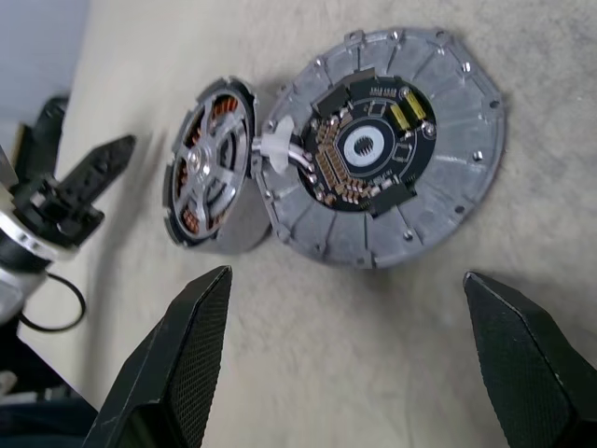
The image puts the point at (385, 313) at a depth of 12.5 cm.
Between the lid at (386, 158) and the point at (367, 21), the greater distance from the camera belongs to the point at (367, 21).
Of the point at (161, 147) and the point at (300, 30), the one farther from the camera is the point at (161, 147).
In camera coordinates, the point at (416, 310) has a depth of 11.7 cm.
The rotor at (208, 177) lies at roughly 17.9 cm from the camera.
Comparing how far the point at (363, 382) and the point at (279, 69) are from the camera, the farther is the point at (279, 69).
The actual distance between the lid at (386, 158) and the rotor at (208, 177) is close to 9.0 cm.
